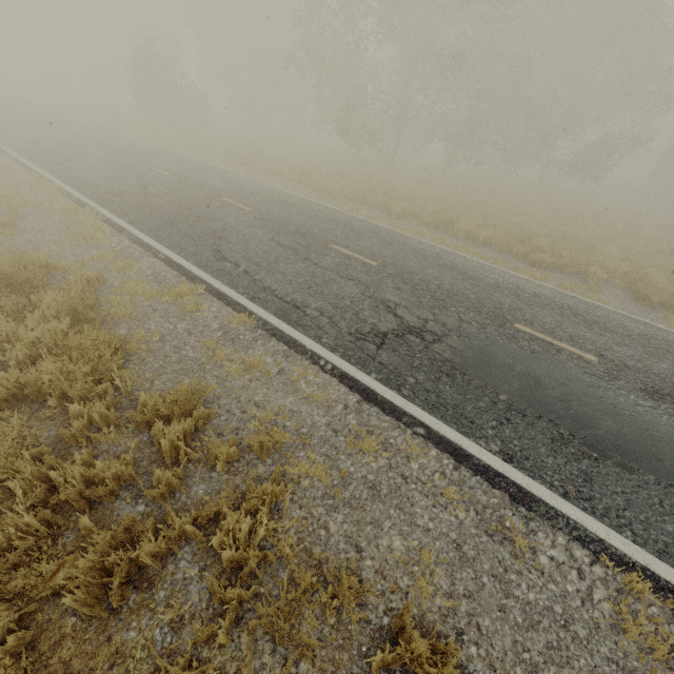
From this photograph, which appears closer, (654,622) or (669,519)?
(654,622)

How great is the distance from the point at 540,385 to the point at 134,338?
6.38 m

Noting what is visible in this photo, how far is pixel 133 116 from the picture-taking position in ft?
91.6

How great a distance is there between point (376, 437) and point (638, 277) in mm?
11486

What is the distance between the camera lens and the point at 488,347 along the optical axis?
19.9 ft

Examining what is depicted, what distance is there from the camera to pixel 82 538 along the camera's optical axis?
3023 mm

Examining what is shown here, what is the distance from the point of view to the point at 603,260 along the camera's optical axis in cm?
1191

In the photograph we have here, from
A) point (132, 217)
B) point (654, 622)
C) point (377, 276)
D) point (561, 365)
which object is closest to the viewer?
point (654, 622)

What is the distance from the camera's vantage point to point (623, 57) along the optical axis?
2309 cm

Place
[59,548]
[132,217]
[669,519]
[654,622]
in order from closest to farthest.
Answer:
[59,548] → [654,622] → [669,519] → [132,217]

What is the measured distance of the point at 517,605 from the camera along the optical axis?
9.95ft

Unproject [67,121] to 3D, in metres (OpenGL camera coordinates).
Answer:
(-16.65, 13.33, -20.86)

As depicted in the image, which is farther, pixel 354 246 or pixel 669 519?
pixel 354 246

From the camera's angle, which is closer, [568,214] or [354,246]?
[354,246]

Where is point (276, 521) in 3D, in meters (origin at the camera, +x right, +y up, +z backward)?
(-0.60, -1.83, -3.33)

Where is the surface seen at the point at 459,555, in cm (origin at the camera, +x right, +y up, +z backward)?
(121, -215, -331)

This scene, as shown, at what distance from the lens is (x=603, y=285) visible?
10.6m

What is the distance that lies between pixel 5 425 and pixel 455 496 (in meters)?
5.17

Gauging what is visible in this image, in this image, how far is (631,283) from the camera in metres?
10.7

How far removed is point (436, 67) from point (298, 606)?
25.7 meters
